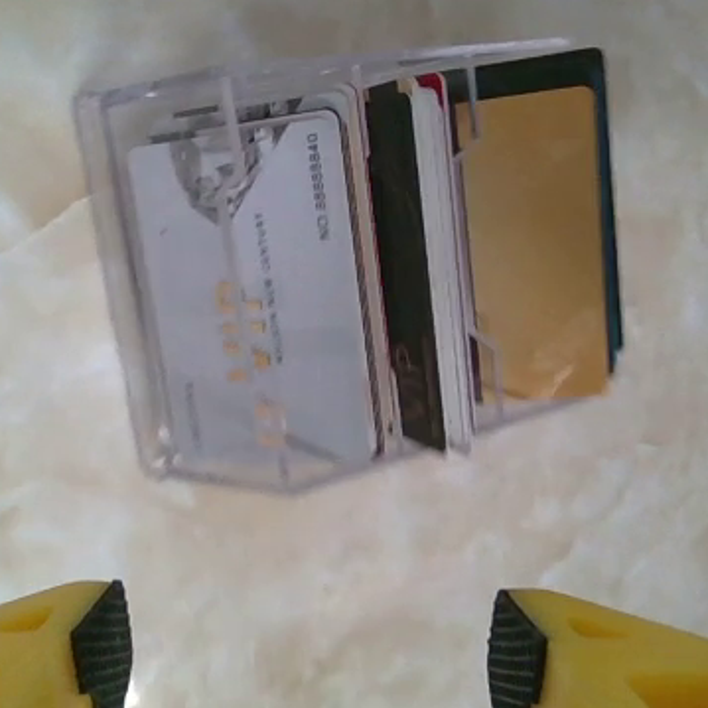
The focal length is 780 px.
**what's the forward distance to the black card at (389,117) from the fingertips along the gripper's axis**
4.5in.

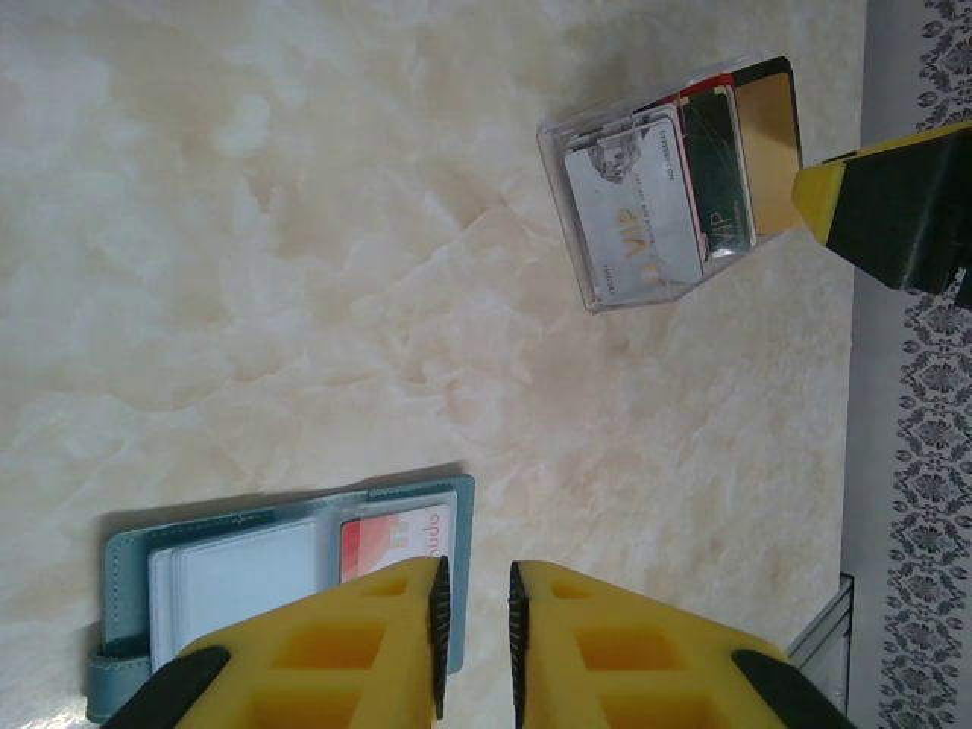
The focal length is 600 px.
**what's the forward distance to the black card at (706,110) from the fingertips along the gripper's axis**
10.1in.

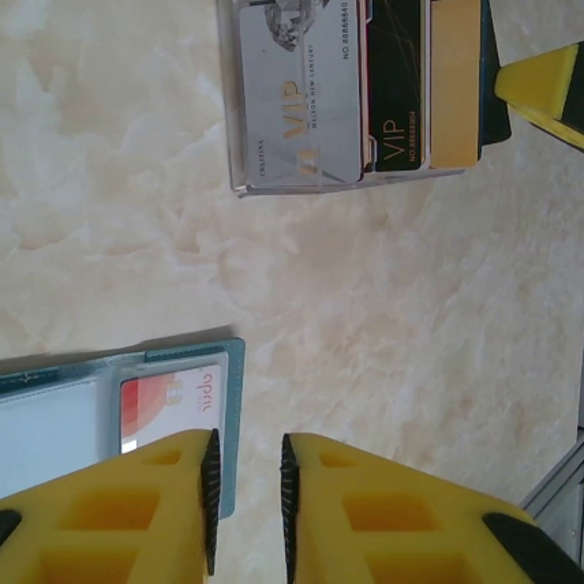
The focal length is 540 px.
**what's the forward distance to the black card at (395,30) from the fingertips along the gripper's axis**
8.4in.

